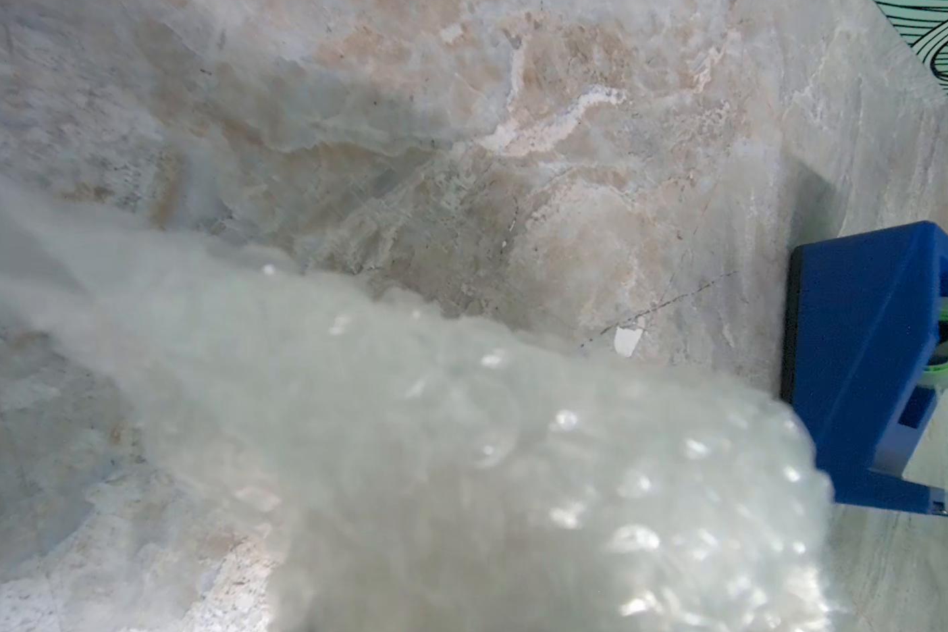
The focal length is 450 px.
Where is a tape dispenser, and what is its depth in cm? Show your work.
Location: (867, 369)
Opposite edges: (878, 509), (900, 226)
Size in pixels = √((900 - 878)² + (509 - 226)²) = 284 px
True size ≈ 14.8 cm
Depth = focal length × true size / size in pixels = 450 × 14.8 / 284 = 23.5 cm
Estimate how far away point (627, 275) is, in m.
0.221
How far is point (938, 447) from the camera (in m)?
0.431
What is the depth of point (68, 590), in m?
0.116
